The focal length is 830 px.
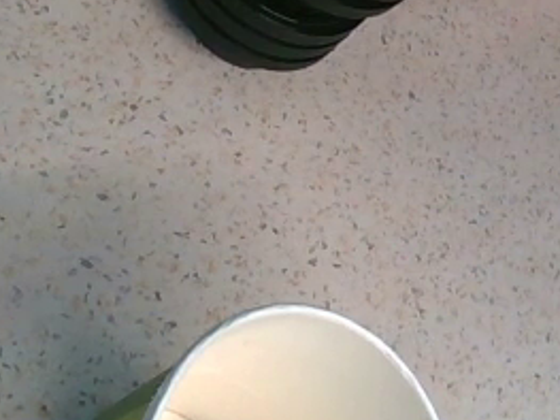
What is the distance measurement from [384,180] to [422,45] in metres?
0.09

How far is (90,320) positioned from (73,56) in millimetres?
104

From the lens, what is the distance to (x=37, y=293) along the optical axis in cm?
29.2

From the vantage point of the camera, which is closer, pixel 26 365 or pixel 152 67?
pixel 26 365

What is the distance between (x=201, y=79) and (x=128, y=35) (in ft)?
0.12

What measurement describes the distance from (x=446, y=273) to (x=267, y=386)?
160mm

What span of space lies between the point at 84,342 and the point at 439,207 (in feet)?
0.60

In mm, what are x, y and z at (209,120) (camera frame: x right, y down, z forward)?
(-30, -38, 347)

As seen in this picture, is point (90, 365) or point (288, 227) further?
point (288, 227)

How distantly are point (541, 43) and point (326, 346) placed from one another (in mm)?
321

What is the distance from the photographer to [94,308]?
0.30m

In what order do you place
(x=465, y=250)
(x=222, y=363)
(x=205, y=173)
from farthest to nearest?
(x=465, y=250)
(x=205, y=173)
(x=222, y=363)

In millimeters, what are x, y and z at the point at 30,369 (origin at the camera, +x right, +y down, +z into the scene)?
(-83, 53, 284)

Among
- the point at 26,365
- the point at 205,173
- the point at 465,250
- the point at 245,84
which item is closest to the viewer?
the point at 26,365

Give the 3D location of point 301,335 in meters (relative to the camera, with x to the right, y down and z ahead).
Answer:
(0.005, 0.032, 0.221)

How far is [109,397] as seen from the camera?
0.29 m

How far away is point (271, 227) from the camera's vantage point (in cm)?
34.8

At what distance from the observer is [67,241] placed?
0.30 meters

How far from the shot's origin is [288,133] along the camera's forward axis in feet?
1.20

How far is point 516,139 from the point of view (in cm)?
44.2

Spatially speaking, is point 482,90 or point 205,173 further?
point 482,90

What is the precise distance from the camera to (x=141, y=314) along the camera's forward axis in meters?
0.31

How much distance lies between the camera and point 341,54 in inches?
15.61
